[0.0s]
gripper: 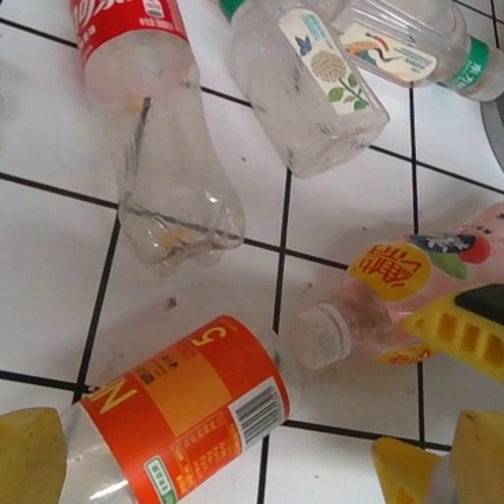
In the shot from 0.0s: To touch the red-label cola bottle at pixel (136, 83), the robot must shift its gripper 6.0 centimeters to the left, 2.0 centimeters up and 21.3 centimeters forward.
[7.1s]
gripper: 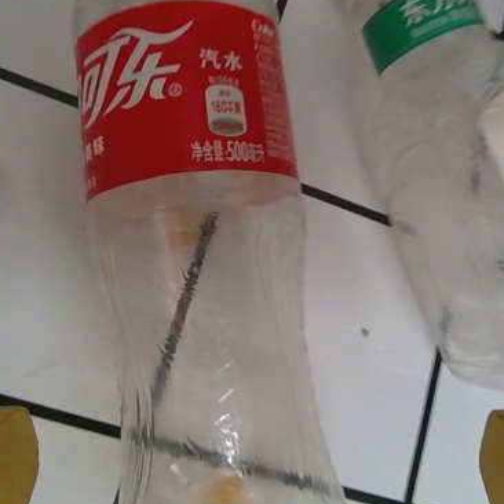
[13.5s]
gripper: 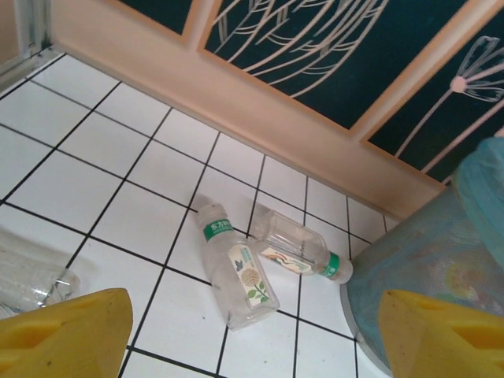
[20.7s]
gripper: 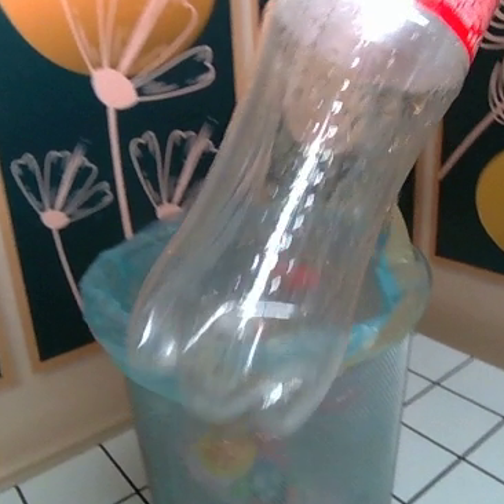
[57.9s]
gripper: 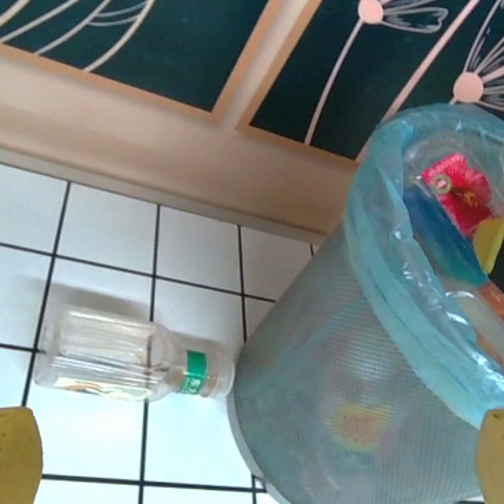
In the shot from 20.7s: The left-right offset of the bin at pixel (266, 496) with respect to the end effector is 0.8 centimeters to the right.
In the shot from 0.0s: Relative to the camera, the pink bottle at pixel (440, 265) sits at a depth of 29.3 centimeters.
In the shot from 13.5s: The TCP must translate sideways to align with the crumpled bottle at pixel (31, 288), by 22.9 centimeters to the left.
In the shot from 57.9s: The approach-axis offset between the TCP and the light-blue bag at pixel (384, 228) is 19.8 centimeters.
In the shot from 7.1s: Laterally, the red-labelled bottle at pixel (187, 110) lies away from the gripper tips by 1.7 centimeters to the left.
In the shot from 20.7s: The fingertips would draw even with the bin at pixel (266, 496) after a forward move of 19.1 centimeters.
